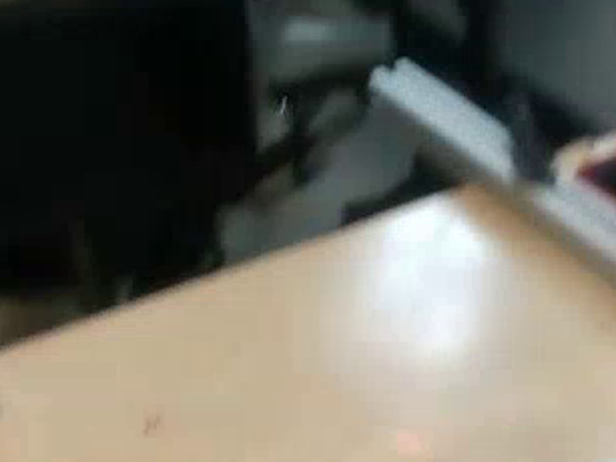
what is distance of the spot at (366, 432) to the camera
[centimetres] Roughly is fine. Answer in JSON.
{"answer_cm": 60}
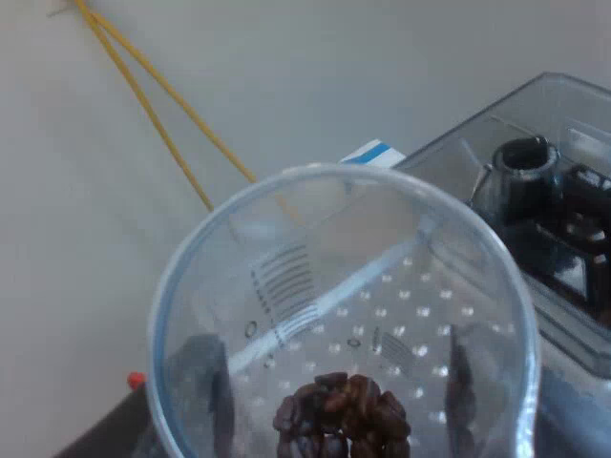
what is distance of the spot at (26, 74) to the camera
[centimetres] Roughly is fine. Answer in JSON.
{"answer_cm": 84}
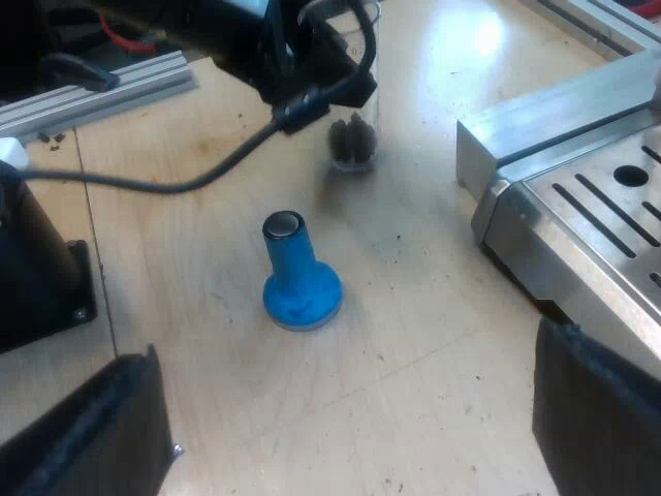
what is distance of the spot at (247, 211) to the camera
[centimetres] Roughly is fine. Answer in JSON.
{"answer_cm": 47}
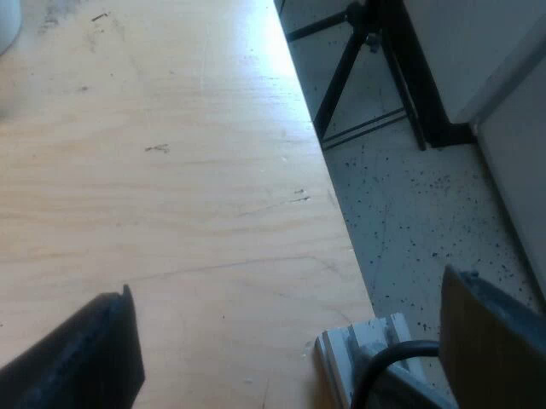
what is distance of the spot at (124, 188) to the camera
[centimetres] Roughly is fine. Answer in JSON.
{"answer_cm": 27}
